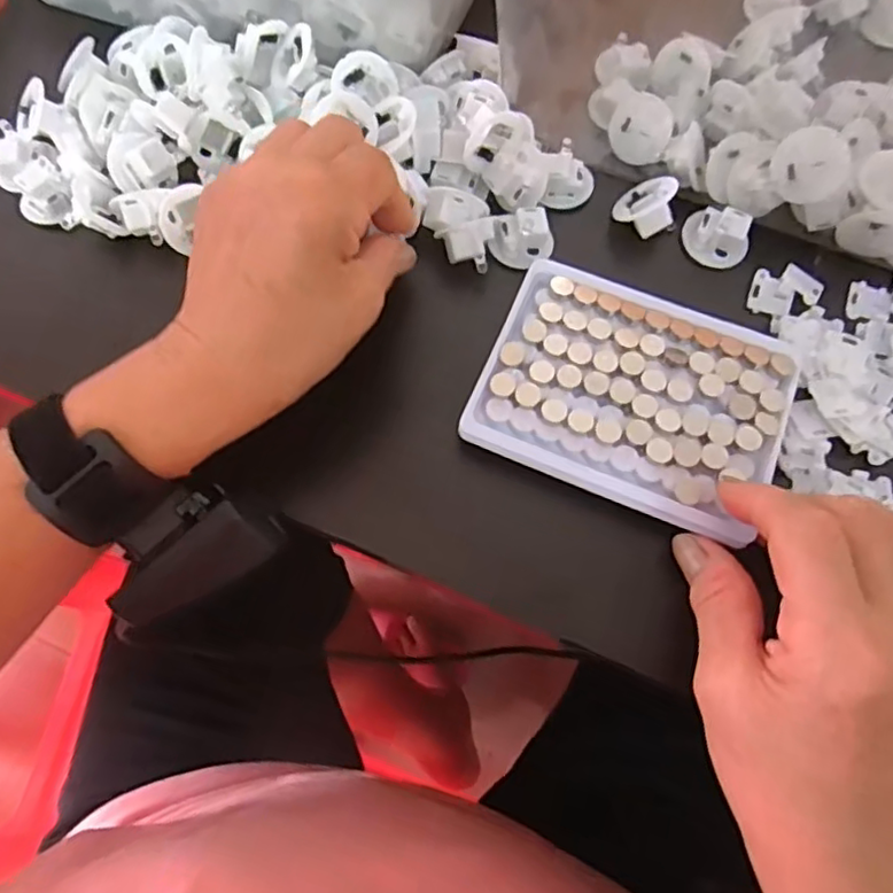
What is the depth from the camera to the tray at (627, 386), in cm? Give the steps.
Edge pixels: (493, 348), (780, 452)
Actual size across the view ≈ 13.5 cm
Size in the image = √((780 - 493)² + (452 - 348)²) = 305 px
Focal length ≈ 690 px
Depth = focal length · actual size / size in the image = 690 · 13.5 / 305 = 30.5 cm
